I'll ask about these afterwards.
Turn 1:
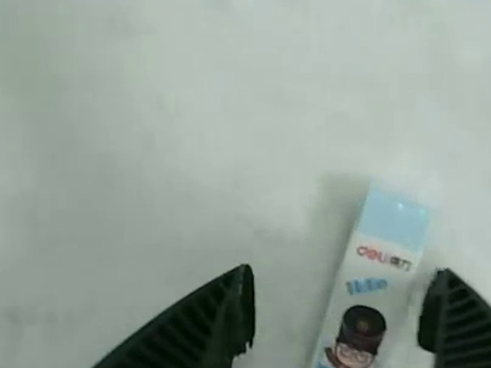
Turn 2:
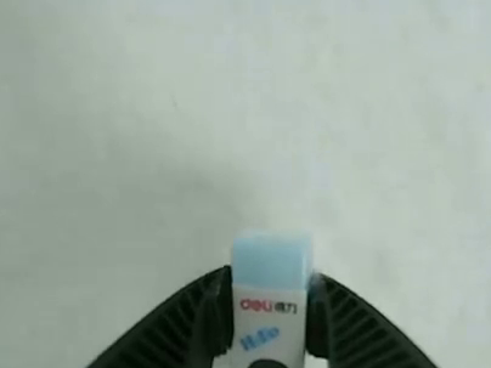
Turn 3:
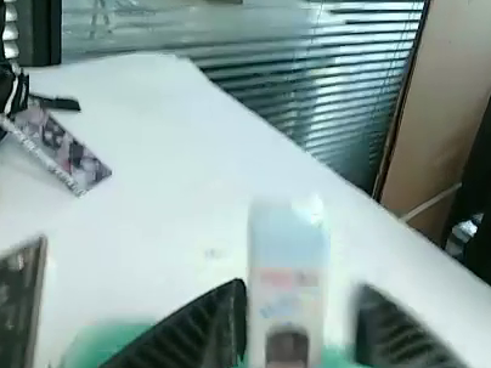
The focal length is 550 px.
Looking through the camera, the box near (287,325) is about 12.6 centimetres away.
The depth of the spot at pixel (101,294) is 40.9 centimetres.
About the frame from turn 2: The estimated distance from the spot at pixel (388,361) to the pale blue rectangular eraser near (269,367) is 3.8 centimetres.
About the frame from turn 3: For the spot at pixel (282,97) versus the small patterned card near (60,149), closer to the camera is the small patterned card near (60,149).
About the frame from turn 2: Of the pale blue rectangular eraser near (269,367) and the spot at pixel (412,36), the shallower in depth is the pale blue rectangular eraser near (269,367).
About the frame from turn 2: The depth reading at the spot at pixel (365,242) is 16.6 centimetres.
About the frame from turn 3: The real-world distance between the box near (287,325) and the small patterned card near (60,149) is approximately 41.2 centimetres.
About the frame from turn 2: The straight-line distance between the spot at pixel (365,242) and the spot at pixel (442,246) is 2.3 centimetres.
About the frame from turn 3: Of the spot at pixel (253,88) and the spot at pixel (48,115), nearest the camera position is the spot at pixel (48,115).
